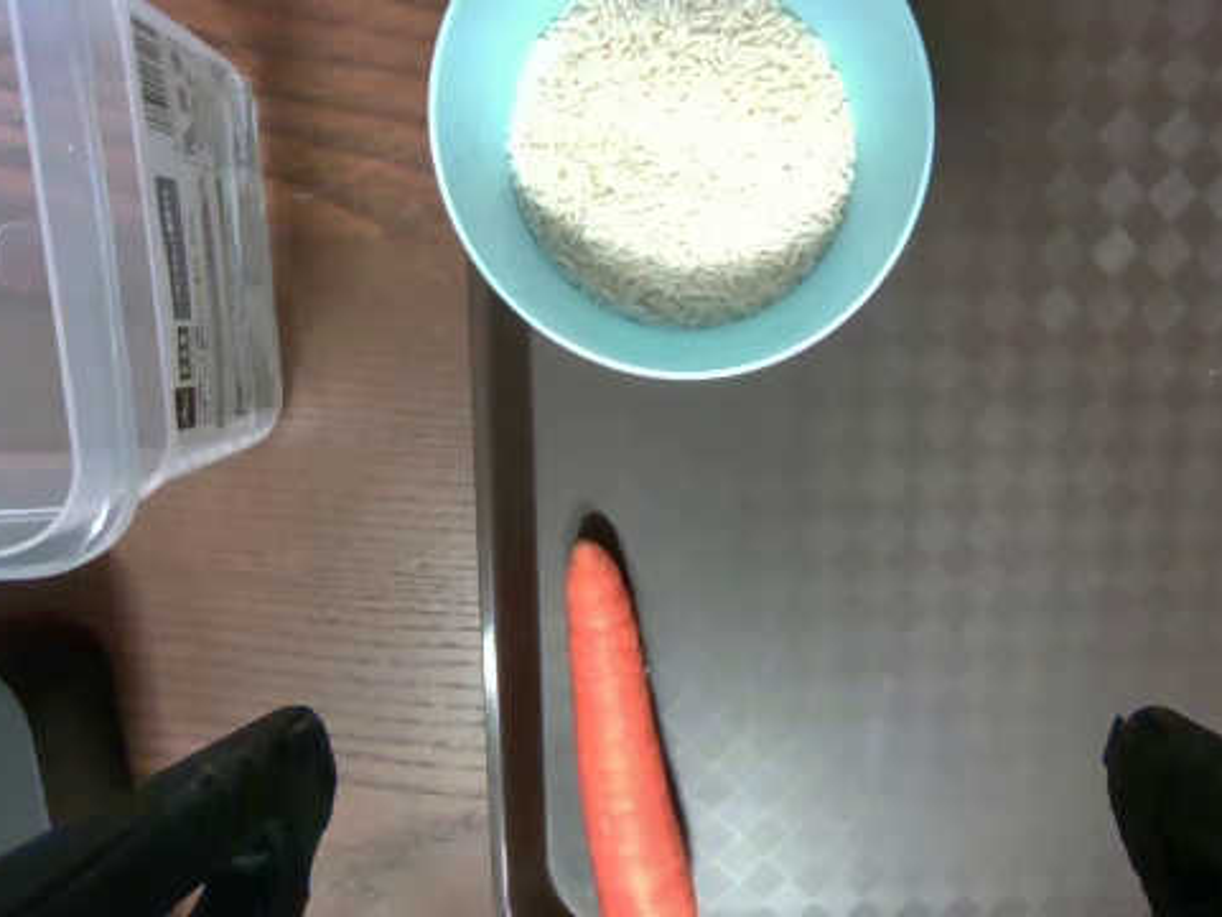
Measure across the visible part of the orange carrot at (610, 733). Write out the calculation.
True size ≈ 2.4 cm
Edge pixels: (575, 740), (652, 725)
Size in pixels = √((652 − 575)² + (740 − 725)²) = 78 px
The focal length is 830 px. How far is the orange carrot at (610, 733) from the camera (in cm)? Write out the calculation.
Depth = focal length × true size ÷ size in pixels = 830 × 2.4 ÷ 78 = 25.5 cm
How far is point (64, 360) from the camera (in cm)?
14.6
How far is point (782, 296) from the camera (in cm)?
23.4
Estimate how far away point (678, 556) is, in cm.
26.2
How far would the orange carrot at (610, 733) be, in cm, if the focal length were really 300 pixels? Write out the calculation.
Depth = focal length × true size ÷ size in pixels = 300 × 2.4 ÷ 78 = 9.2 cm
